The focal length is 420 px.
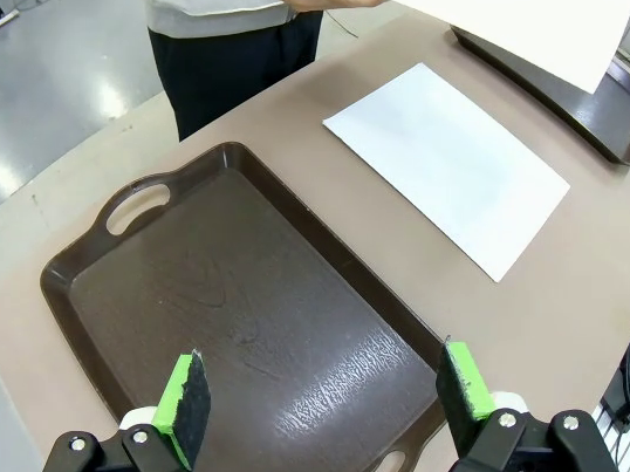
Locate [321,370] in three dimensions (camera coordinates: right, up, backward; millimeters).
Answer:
(7, -131, -397)

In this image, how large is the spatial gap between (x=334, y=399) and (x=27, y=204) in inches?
63.47

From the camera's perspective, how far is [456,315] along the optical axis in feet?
1.429

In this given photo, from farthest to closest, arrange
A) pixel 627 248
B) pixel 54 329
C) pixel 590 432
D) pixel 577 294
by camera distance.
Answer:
pixel 627 248, pixel 577 294, pixel 54 329, pixel 590 432

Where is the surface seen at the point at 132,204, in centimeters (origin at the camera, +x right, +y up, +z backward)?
(-21.4, 3.7, -46.5)

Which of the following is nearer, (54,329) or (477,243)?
(54,329)

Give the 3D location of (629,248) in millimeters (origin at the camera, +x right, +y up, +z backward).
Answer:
(455, -21, -491)

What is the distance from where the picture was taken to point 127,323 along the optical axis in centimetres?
40.3

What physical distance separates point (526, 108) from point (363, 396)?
1.651ft

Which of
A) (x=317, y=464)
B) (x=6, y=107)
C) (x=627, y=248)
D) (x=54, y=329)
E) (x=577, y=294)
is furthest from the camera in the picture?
(x=6, y=107)

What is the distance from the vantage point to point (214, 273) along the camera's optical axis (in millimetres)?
435

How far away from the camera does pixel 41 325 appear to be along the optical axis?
0.398 m

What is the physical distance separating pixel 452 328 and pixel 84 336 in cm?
39.0

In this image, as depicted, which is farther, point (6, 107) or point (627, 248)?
point (6, 107)

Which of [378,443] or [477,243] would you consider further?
[477,243]

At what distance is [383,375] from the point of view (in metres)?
0.398

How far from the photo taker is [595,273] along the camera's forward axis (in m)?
0.470

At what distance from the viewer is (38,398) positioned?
0.360 metres

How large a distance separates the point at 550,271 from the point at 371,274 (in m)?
0.240

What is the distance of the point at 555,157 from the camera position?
1.813 ft

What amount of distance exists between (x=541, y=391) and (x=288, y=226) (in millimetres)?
341

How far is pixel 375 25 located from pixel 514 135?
1.783m

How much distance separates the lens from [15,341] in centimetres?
38.5
